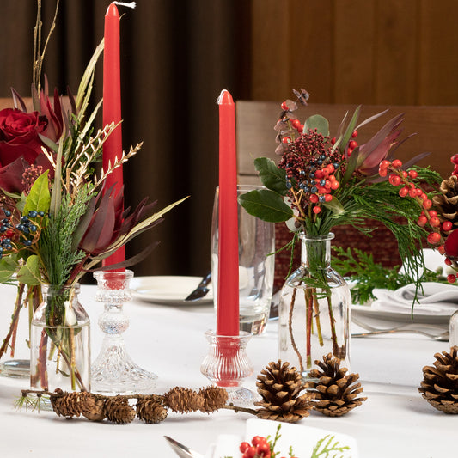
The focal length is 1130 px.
Determine the distance from the red taper candle near [112, 106] to the clear crystal candle holder near [113, 342].
21.8 cm.
Determine the distance from the glass bud vase near [314, 308] to the drinking glass near [248, 264].
20.3 cm.
Determine the distance from the floral arrangement near [337, 200] to pixel [274, 183].
6.5 cm.
Determine the distance from pixel [308, 326] to pixel [437, 382].
12.6 cm.
Could you check if the clear crystal candle holder near [113, 342] is closer to the camera than 140 cm?
Yes.
